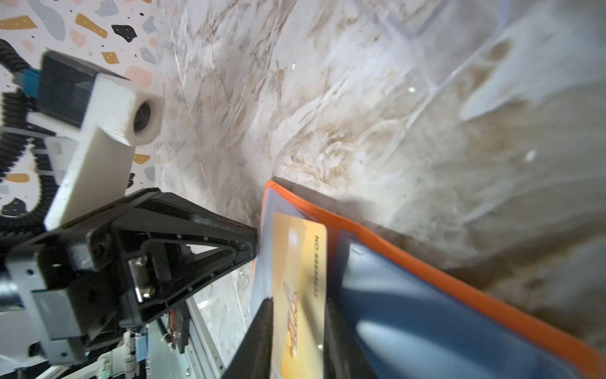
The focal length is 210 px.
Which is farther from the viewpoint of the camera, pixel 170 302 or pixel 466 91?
pixel 170 302

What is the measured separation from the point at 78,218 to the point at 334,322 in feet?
0.492

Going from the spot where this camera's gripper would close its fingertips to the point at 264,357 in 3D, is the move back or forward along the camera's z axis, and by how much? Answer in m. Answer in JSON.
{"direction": "back", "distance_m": 0.025}

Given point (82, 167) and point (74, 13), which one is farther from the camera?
point (74, 13)

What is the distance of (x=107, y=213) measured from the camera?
0.411 feet

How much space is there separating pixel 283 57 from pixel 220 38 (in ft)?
0.384

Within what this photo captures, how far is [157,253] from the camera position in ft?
0.437

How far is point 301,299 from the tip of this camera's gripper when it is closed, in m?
0.006

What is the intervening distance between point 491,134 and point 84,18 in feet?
2.339

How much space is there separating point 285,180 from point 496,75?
0.105 metres

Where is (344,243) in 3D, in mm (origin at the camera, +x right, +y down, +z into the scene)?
(20, 23, 93)

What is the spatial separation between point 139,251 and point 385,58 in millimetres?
157

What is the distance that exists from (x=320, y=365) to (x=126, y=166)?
0.531 feet

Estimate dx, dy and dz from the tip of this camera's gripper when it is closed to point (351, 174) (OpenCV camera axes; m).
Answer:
(0.026, -0.056, 0.006)

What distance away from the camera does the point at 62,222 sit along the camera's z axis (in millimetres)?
115

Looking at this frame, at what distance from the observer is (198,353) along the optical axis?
28.4 cm

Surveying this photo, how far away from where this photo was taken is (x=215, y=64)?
22.1cm

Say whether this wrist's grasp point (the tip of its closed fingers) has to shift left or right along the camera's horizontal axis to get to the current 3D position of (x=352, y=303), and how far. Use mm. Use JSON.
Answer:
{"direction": "right", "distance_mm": 23}

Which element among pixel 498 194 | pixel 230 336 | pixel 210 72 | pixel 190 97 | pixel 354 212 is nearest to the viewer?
pixel 498 194

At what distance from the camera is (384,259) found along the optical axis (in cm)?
8.0

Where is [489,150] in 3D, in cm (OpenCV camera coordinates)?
(5.8, -1.1, 6.4)

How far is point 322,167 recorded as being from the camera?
11.4cm

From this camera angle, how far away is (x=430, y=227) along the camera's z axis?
0.250 feet

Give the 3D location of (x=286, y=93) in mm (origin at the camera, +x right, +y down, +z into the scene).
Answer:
(-8, -57, 136)

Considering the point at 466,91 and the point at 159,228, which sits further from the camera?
the point at 159,228

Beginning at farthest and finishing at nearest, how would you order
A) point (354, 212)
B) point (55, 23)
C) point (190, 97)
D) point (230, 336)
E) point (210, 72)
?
point (55, 23) → point (190, 97) → point (210, 72) → point (230, 336) → point (354, 212)

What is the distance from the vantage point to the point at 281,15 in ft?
0.454
